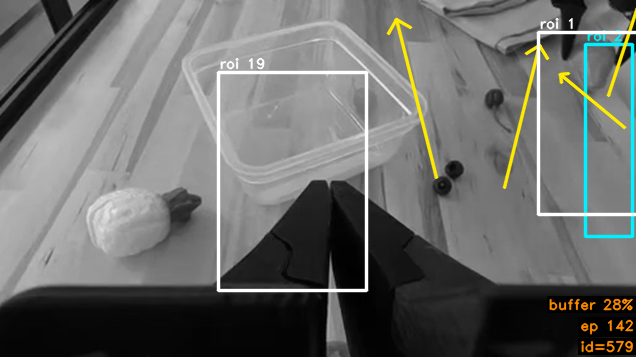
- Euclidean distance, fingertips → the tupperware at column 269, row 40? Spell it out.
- Thirteen inches.
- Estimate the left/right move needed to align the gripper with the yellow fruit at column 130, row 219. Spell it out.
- Left five inches.
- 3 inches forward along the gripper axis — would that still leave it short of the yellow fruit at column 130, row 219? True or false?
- True.
